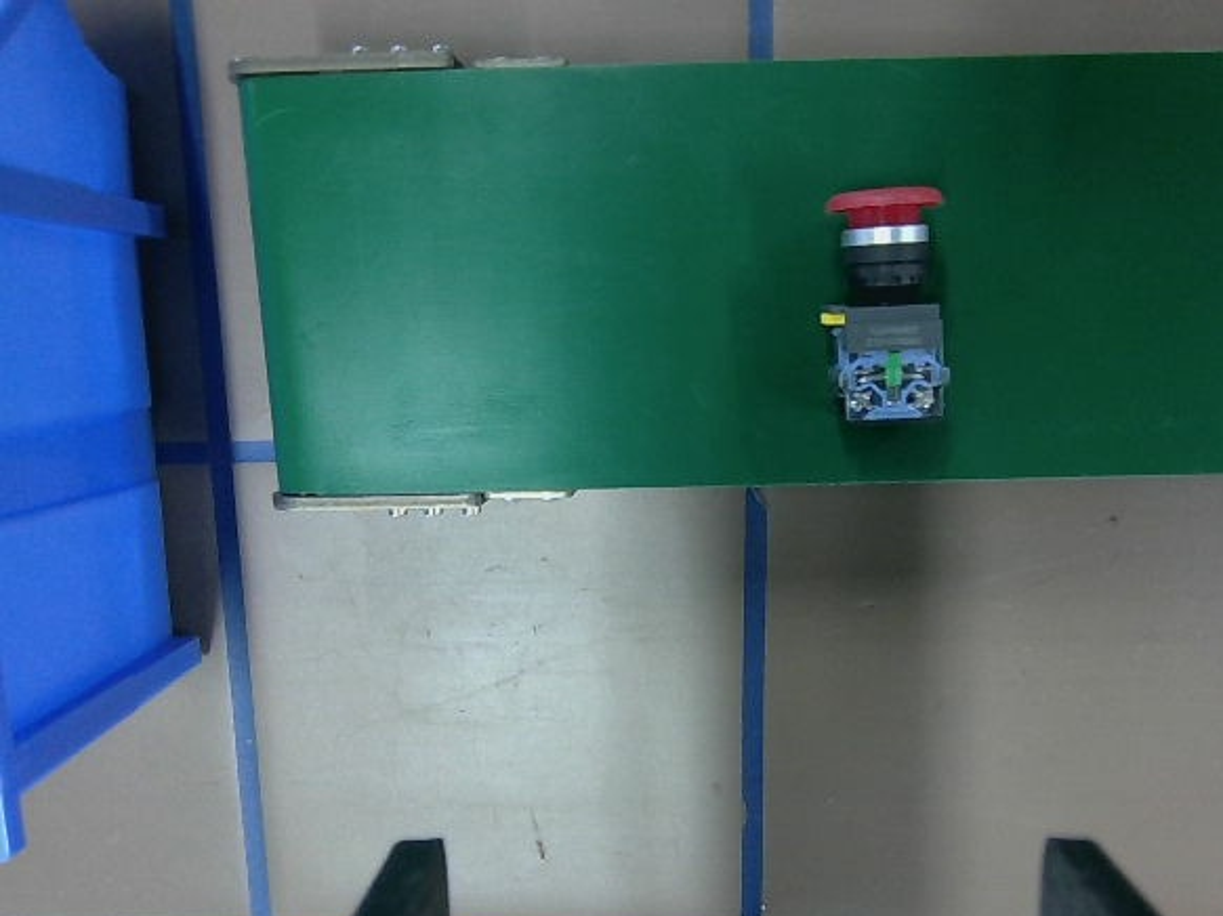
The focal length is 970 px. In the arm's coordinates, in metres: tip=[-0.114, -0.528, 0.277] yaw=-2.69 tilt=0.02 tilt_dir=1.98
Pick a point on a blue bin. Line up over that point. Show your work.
Blue bin: at (91, 650)
Where the gripper would land: (710, 549)
Offset right in the image ≈ -0.246 m
Offset up in the image ≈ -0.023 m
Image right, in the arm's axes = (cos(yaw), sin(yaw)) = (cos(-2.69), sin(-2.69)) = (-0.900, -0.436)
Image up, in the arm's axes = (-sin(yaw), cos(yaw)) = (0.436, -0.900)
Move = offset right × image right + offset up × image up = -0.246 × (-0.900, -0.436) + (-0.023) × (0.436, -0.900) = (0.211, 0.128) m
Goal = tip + move = (-0.114, -0.528) + (0.211, 0.128) = (0.097, -0.400) m
Distance to move = √(0.211² + 0.128²) = 0.247 m
Lined up to begin with (within 0.02 m)? 0.247 ≥ 0.02, so no
